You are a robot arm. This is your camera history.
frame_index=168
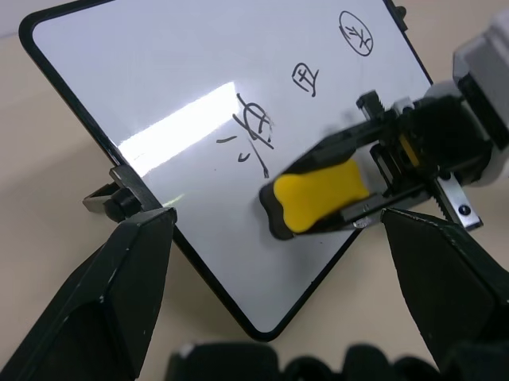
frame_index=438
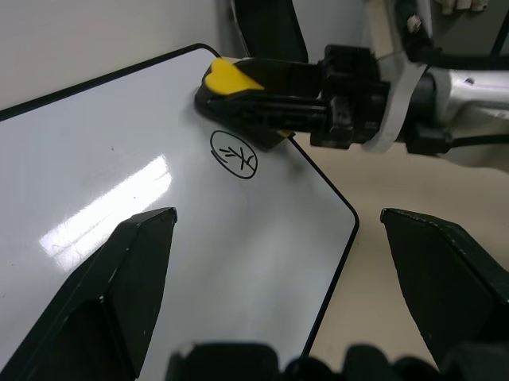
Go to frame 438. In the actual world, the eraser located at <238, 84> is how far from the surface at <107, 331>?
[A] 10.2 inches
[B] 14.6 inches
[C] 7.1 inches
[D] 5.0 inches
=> C
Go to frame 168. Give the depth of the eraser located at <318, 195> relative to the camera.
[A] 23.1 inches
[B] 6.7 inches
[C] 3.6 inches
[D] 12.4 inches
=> B
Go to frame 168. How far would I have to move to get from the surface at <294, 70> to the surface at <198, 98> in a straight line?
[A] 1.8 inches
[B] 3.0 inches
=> B
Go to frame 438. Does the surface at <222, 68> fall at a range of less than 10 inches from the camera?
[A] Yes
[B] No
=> A
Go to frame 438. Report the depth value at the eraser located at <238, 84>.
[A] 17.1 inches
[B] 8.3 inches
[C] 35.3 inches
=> B
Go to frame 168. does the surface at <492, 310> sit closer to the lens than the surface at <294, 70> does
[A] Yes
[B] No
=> A
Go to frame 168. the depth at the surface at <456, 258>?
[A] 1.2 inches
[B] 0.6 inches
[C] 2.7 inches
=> C
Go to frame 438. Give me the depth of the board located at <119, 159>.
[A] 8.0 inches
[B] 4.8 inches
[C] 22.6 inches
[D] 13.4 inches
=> A
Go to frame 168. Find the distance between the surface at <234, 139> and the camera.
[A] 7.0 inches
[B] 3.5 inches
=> A
